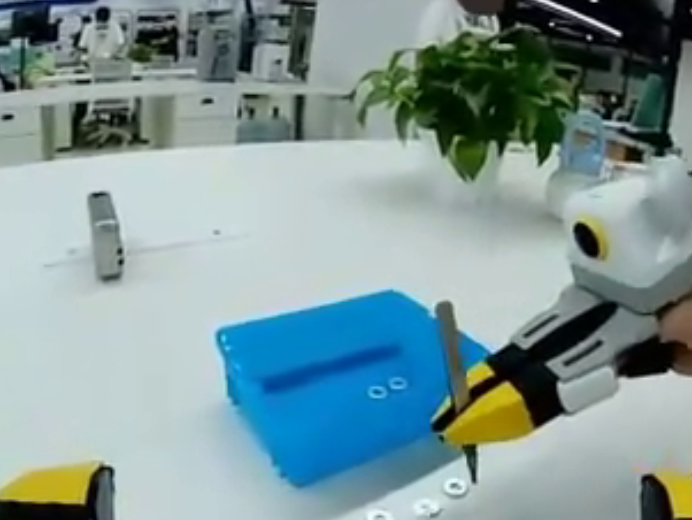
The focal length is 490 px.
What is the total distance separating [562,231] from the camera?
0.764m

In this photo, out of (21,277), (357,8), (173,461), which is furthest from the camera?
(357,8)

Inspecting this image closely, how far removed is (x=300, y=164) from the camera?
102.4 cm

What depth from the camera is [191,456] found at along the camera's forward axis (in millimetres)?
289

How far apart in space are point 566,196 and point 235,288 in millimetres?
597

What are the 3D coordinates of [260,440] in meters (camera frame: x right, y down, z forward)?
(-0.056, 0.117, 0.297)

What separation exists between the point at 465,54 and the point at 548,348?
63.0 centimetres

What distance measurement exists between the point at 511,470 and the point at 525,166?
3.535 ft

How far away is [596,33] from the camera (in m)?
4.085

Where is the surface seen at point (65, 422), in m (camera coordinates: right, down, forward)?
(-0.203, 0.117, 0.294)

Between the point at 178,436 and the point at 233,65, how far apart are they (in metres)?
3.222

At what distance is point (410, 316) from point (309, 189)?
1.627ft

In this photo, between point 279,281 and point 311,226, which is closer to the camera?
point 279,281

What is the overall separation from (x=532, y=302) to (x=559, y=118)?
388 millimetres

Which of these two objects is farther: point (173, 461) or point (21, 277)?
point (21, 277)

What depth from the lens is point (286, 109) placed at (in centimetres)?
383.3

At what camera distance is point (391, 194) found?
0.872 meters

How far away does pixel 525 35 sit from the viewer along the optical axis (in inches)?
28.29

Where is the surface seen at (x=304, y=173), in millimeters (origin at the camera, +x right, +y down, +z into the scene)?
(-83, -170, 950)

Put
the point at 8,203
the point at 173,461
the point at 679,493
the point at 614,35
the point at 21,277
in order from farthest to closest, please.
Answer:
the point at 614,35
the point at 8,203
the point at 21,277
the point at 173,461
the point at 679,493

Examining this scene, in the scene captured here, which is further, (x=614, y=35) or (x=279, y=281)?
(x=614, y=35)

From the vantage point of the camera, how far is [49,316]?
0.412m

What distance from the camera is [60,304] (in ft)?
1.417
